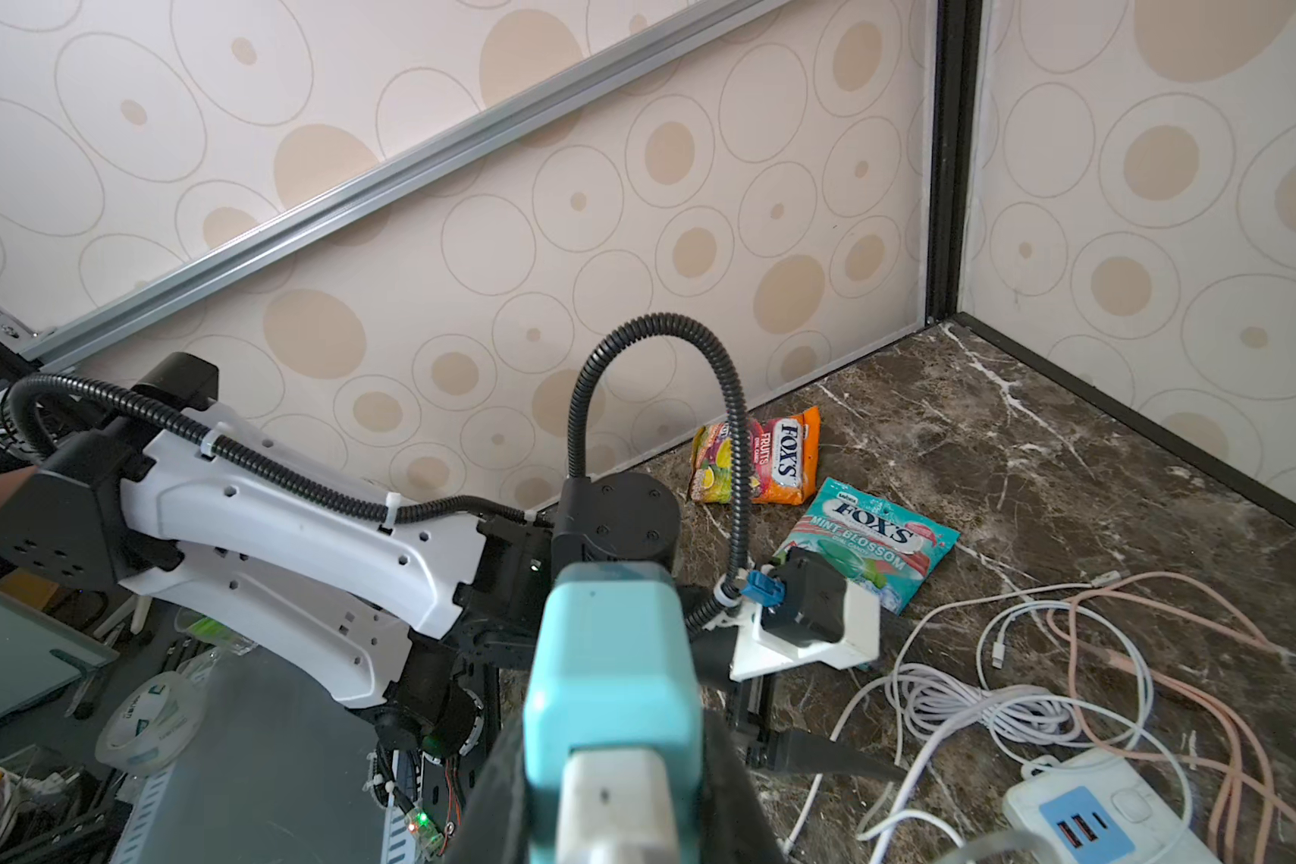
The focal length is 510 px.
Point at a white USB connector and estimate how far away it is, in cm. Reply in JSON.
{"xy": [613, 823], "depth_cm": 6.1}
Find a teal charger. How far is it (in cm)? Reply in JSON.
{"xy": [613, 680], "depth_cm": 7.4}
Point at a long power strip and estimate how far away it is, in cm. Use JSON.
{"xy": [1104, 817], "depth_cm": 31.9}
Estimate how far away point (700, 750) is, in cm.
7.4
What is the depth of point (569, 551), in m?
0.269
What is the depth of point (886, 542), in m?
0.493
